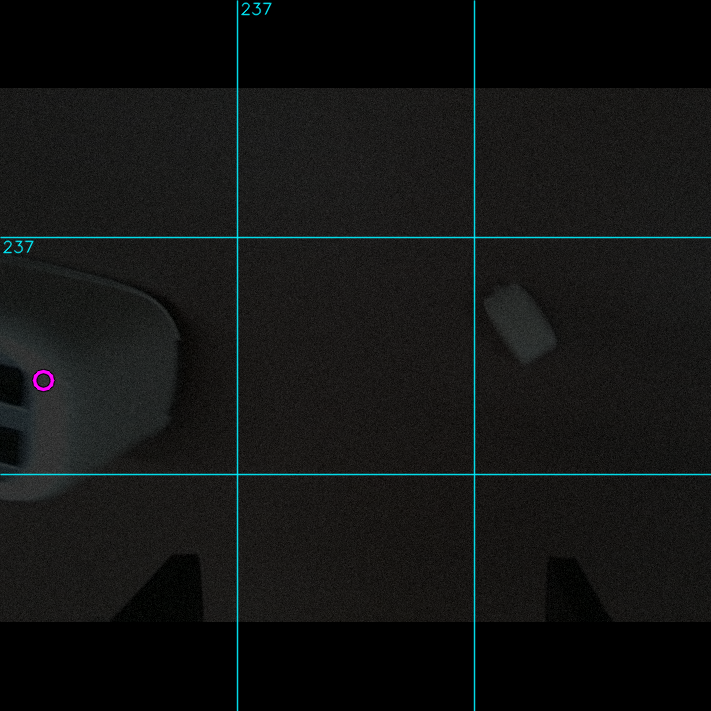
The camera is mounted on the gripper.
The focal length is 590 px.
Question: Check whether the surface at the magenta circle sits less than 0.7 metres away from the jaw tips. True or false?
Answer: True.

